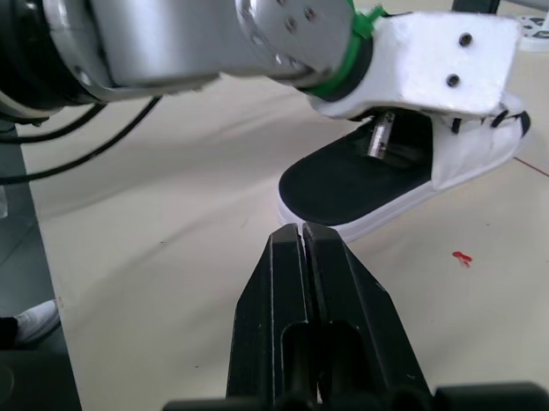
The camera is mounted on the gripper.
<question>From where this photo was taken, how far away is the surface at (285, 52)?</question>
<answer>Around 147 millimetres</answer>
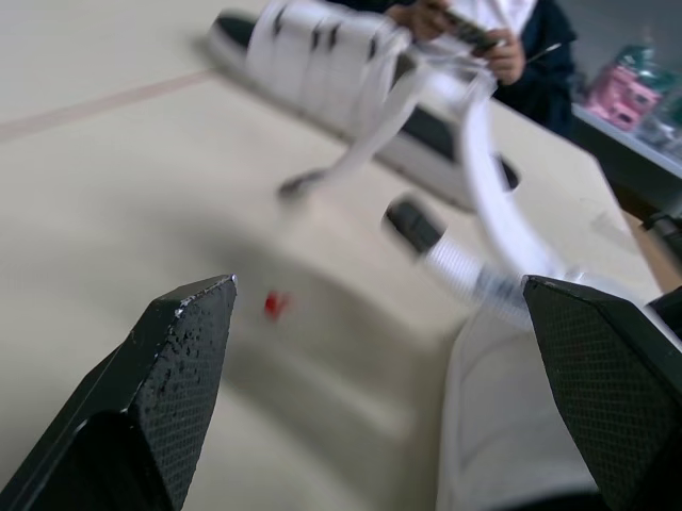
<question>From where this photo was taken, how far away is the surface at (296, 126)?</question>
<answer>Around 299 millimetres</answer>
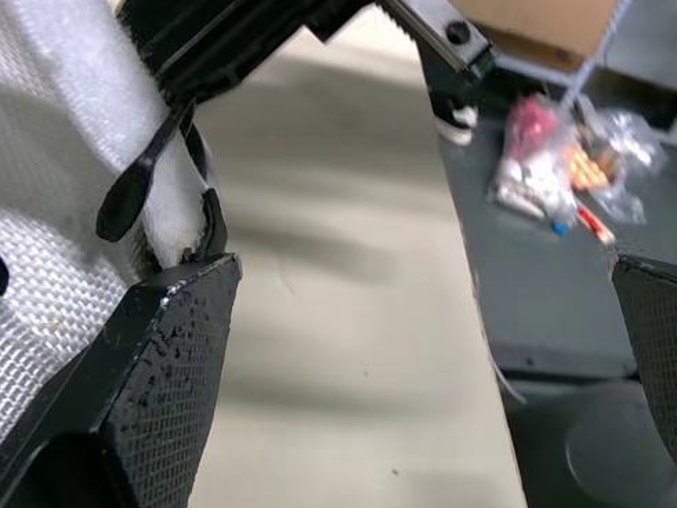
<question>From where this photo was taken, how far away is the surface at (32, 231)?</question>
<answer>Around 88 millimetres</answer>
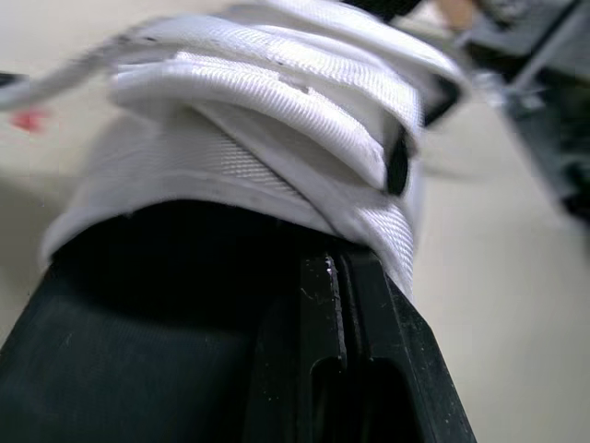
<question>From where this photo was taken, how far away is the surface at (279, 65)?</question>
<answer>Around 76 millimetres</answer>
